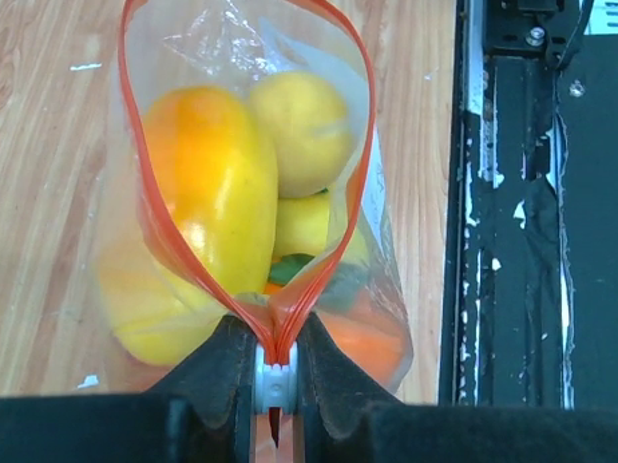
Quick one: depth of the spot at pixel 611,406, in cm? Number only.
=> 31.9
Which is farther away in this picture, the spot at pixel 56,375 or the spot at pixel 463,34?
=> spot at pixel 463,34
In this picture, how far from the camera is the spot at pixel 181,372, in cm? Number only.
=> 8.7
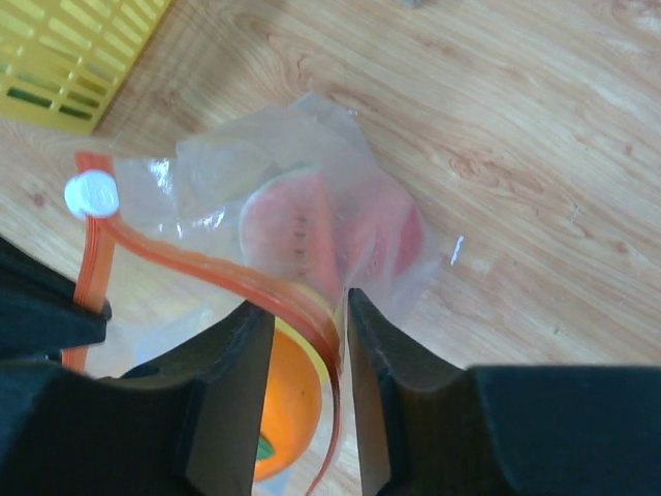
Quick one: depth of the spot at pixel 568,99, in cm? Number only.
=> 34.3
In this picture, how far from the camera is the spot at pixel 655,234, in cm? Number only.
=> 33.1
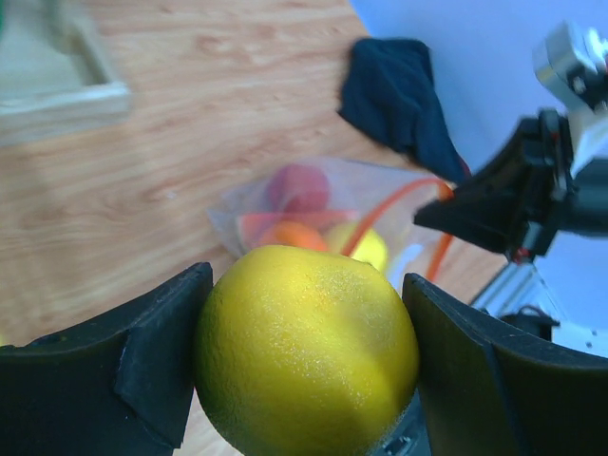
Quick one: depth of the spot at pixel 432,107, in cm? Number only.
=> 67.0
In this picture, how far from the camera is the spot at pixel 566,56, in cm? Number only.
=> 20.1
